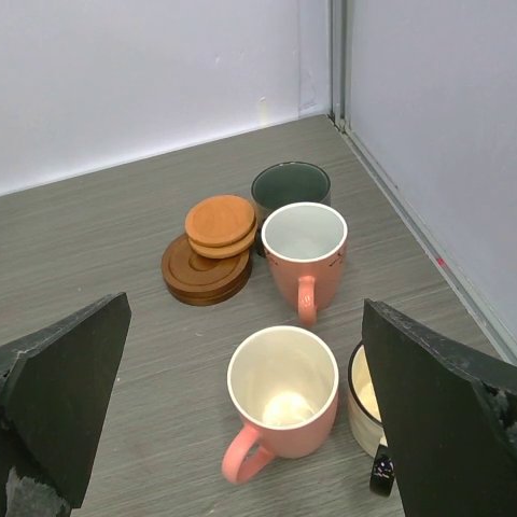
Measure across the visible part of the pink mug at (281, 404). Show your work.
Real size ≈ 10.1 cm
Edges: (278, 456), (286, 326)
Apparent size = √((286 - 278)² + (456 - 326)²) = 130 px
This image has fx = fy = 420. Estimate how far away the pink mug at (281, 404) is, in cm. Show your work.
Distance from the camera = focal length × real size / apparent size = 420 × 10.1 / 130 = 32.6 cm
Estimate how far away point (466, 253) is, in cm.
48.7
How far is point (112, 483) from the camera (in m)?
0.372
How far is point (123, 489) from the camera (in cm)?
36.6
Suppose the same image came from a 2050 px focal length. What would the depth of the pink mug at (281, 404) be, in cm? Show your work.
Distance from the camera = focal length × real size / apparent size = 2050 × 10.1 / 130 = 159.3 cm
